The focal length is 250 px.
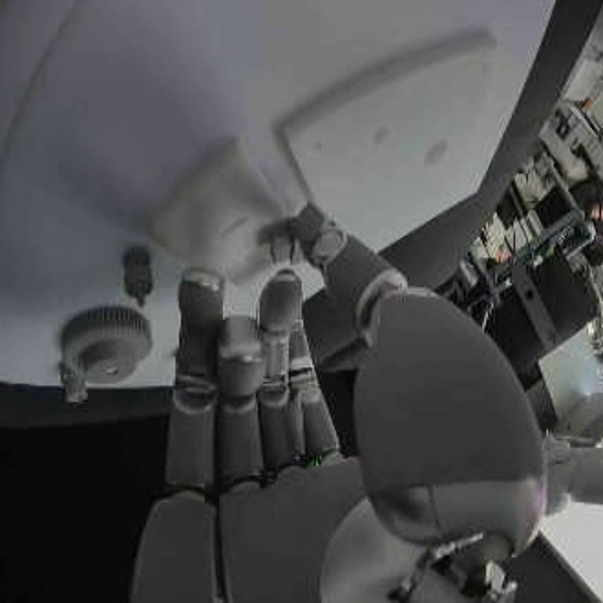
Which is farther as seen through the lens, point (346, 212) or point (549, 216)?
point (549, 216)

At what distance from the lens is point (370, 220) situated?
6.70 inches

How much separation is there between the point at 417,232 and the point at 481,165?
0.090 metres

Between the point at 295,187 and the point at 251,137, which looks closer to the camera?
the point at 251,137

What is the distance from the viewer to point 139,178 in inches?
3.18

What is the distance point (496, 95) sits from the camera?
0.097m

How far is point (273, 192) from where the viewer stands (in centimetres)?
11.3

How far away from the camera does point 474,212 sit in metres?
0.260

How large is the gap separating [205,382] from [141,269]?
52 mm

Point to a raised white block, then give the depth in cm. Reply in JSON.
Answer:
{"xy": [223, 211], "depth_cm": 10.5}

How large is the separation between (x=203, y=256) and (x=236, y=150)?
5.1 centimetres

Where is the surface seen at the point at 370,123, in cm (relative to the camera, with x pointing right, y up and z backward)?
(2.8, 6.3, -9.4)

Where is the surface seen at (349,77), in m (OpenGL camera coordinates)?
(0.016, 0.072, -0.081)

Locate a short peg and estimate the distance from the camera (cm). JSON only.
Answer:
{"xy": [137, 269], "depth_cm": 10.1}

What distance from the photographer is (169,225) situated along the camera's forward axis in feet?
0.317

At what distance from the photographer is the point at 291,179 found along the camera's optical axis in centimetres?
11.7

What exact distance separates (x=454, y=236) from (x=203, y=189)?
1.103 ft

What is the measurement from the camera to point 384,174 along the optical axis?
0.129 m

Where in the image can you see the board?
(77,101)

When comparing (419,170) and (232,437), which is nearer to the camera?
(232,437)
